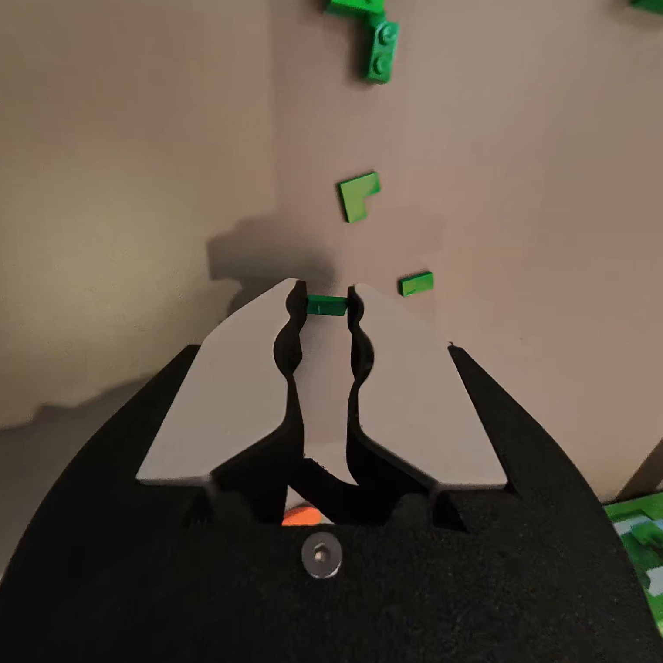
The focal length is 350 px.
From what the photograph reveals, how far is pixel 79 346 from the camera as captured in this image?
0.136 metres

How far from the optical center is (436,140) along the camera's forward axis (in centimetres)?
13.8

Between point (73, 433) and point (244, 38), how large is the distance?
0.547ft

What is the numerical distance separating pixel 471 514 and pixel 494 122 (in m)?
0.148

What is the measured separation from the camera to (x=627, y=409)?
0.864 ft

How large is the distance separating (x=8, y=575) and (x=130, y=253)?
102 mm

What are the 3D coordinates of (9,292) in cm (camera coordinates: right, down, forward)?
(-11.3, -1.4, 12.1)

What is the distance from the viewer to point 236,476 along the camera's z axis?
0.066m

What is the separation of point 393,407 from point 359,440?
12 mm

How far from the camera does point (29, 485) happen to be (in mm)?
158

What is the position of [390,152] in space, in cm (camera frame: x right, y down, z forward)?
(2.4, -7.1, 13.5)

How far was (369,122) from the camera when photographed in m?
0.128

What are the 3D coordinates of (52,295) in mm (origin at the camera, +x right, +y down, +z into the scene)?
(-101, -14, 125)

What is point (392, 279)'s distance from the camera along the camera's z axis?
16.1cm

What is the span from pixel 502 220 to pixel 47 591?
18.6 cm

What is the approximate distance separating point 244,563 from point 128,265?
0.377 feet

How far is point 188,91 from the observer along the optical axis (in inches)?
4.28

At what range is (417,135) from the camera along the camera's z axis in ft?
0.442
